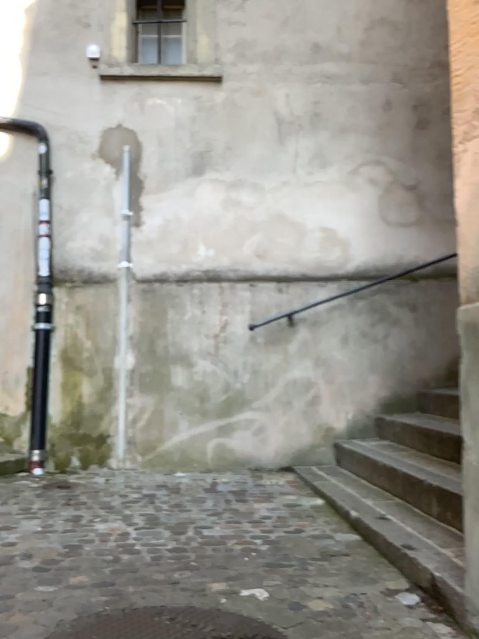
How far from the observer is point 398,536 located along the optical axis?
2.83 m

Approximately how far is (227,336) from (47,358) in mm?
1256

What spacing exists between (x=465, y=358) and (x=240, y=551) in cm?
130

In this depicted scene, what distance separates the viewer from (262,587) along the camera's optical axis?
2.44 m

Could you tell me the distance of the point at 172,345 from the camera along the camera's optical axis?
4.81 metres

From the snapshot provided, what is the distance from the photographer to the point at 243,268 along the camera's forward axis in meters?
4.94

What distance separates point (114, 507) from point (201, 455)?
1194mm

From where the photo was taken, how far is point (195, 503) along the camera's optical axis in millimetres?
3602

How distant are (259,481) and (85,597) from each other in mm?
1933

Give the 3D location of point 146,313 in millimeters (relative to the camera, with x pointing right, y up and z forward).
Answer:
(-649, 41, 4841)

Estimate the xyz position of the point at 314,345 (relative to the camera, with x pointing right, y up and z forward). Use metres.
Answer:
(0.52, -0.18, 4.87)

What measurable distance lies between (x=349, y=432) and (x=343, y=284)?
3.41ft

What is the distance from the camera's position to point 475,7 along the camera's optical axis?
202cm

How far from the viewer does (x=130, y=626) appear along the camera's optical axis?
2.12 meters

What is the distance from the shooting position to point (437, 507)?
3028mm

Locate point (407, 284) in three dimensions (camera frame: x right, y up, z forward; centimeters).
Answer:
(121, 25, 500)

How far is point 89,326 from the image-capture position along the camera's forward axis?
4.80 m

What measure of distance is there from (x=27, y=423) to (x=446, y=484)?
2769 mm
